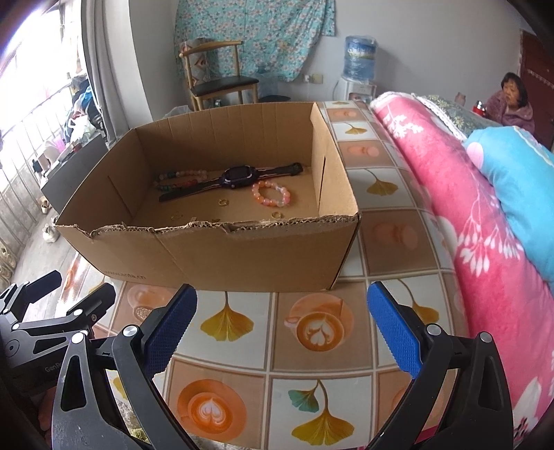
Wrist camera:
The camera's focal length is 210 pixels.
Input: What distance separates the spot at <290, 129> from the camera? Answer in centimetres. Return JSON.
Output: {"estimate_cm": 29}
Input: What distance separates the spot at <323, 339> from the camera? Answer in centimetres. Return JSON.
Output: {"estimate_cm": 18}
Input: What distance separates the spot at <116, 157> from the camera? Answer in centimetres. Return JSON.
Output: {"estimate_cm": 23}
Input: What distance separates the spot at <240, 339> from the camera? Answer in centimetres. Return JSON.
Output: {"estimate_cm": 18}
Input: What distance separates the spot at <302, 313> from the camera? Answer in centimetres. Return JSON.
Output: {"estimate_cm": 20}
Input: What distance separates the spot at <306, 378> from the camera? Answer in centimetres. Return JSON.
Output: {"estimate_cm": 15}
